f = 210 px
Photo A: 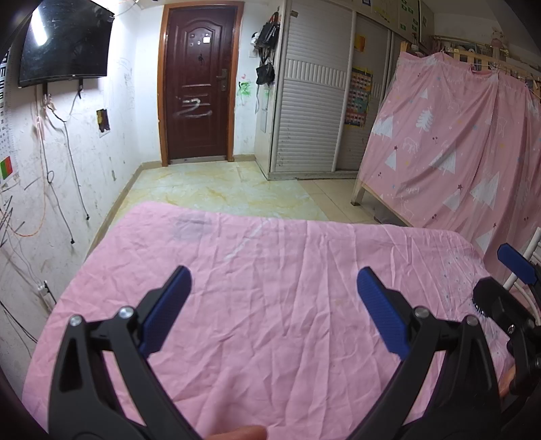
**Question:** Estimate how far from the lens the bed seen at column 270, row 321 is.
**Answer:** 0.16 m, roughly.

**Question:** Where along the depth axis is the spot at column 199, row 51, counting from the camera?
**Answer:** Depth: 1.67 m.

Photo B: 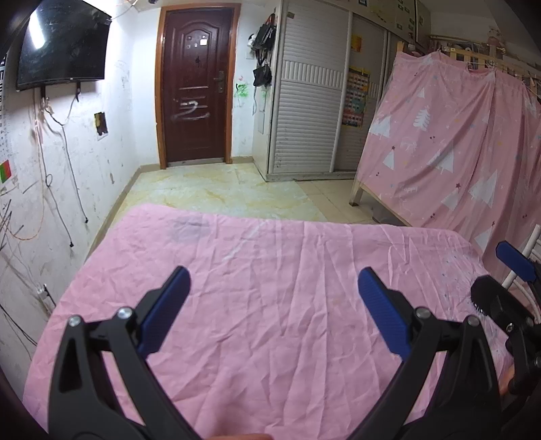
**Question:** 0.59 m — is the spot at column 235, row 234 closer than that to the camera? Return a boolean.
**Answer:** True

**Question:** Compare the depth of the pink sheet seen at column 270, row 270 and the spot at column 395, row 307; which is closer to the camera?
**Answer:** The spot at column 395, row 307, by the look of it.

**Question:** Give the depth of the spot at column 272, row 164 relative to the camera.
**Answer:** 2.05 m, roughly.

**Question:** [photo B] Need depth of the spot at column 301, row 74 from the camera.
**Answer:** Approximately 1.59 m.

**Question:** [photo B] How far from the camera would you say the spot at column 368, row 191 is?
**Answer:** Maybe 1.63 m.

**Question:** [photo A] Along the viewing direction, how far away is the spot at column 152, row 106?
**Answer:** I'd say 1.82 m.

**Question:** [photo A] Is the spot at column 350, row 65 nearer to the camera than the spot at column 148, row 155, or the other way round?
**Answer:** That's the spot at column 350, row 65.

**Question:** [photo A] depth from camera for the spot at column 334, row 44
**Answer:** I'd estimate 1.44 m.

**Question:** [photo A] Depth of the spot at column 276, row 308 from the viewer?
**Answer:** Approximately 0.17 m.

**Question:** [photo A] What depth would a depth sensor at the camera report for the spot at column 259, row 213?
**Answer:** Around 1.64 m.

